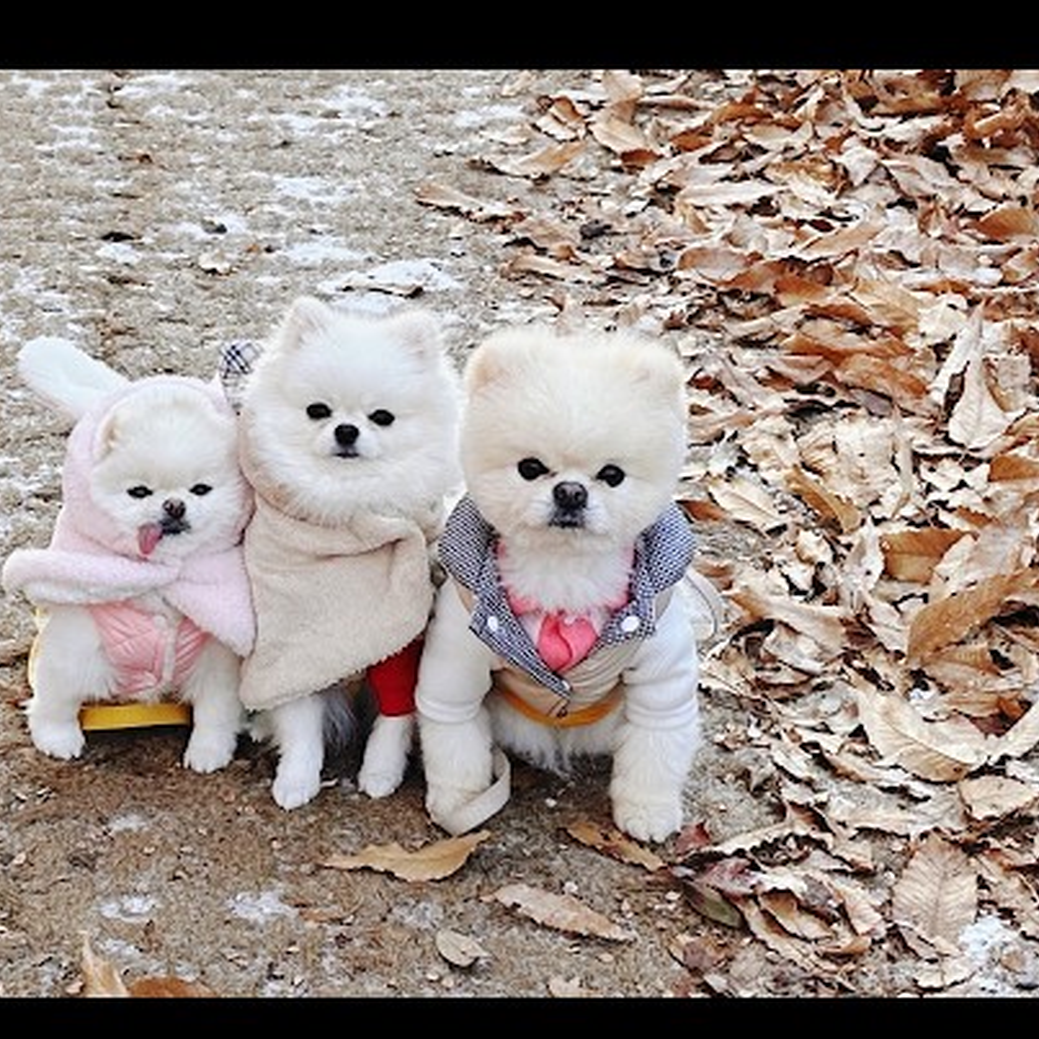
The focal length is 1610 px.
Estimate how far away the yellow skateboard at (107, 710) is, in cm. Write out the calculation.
Edges: (27, 653), (186, 724)
Real span ~ 32.8 cm
Span in the image = sqrt((186 - 27)**2 + (724 - 653)**2) = 174 px
Depth = focal length * real span / span in the image = 1610 * 32.8 / 174 = 303.5 cm
